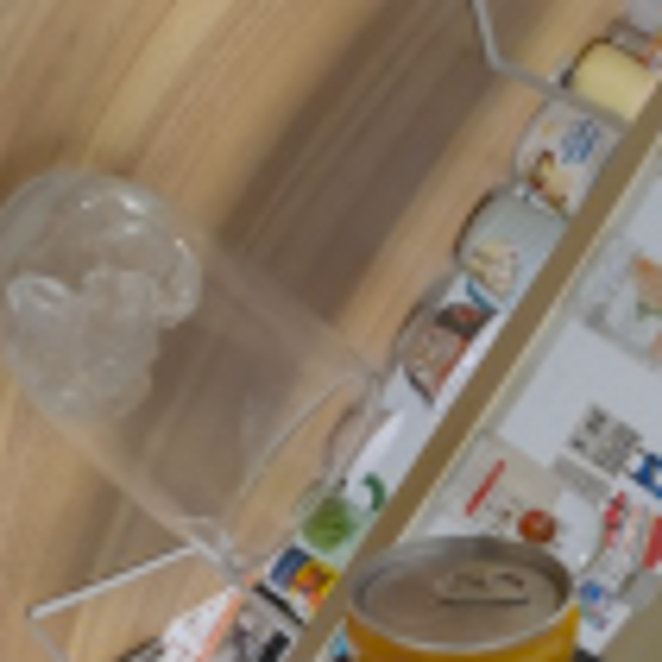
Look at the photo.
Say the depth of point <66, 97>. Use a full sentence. Point <66, 97> lies at roughly 15.7 centimeters from the camera.
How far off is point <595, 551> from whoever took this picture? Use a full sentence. The range from the camera to point <595, 551> is 17.8 centimeters.
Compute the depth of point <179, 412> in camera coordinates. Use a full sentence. Point <179, 412> lies at roughly 11.1 centimeters from the camera.
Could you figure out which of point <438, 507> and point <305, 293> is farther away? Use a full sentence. Looking at point <438, 507> and point <305, 293>, the one further back is point <305, 293>.
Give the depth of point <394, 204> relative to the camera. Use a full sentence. In camera coordinates, point <394, 204> has a depth of 42.0 centimeters.
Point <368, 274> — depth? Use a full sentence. The picture puts point <368, 274> at a depth of 45.8 centimeters.
